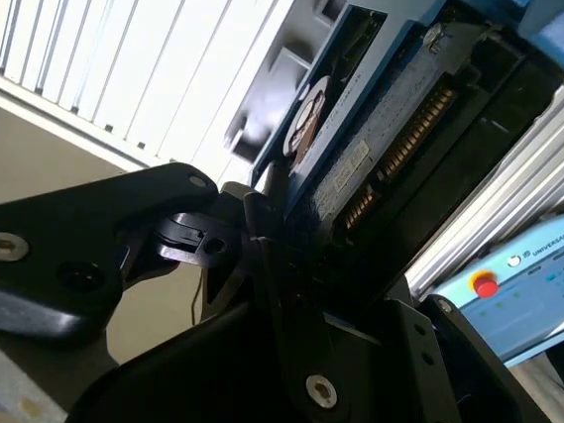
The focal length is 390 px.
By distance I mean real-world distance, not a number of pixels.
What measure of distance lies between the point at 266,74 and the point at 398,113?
14.13 inches

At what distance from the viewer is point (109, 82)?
0.444 m

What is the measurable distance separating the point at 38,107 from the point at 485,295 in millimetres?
598

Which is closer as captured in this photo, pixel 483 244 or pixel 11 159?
pixel 483 244

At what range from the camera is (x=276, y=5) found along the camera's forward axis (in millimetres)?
403

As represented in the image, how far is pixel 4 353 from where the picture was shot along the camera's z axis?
0.057 m

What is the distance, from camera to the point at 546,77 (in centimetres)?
7.7

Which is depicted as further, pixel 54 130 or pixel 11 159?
pixel 11 159

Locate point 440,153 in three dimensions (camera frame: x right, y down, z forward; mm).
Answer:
(36, -13, 87)

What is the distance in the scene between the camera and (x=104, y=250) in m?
0.072

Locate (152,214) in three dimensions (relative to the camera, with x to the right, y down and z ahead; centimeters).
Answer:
(-2.9, 0.1, 8.8)

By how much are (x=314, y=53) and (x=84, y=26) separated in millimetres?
240

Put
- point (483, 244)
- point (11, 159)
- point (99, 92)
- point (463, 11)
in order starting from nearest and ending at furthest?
1. point (463, 11)
2. point (99, 92)
3. point (483, 244)
4. point (11, 159)

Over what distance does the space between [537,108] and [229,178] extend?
43.5 cm

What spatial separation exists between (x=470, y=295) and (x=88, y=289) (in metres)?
0.560

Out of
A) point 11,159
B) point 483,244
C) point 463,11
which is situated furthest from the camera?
point 11,159

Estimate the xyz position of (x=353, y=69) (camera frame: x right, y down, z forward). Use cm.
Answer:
(2.5, -5.0, 13.8)

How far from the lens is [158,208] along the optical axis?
0.090 m

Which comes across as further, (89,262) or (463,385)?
(463,385)

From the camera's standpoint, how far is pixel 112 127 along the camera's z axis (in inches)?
18.56

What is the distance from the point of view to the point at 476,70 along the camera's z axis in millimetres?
81

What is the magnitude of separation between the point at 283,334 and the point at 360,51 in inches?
4.29

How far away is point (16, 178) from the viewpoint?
1395 millimetres
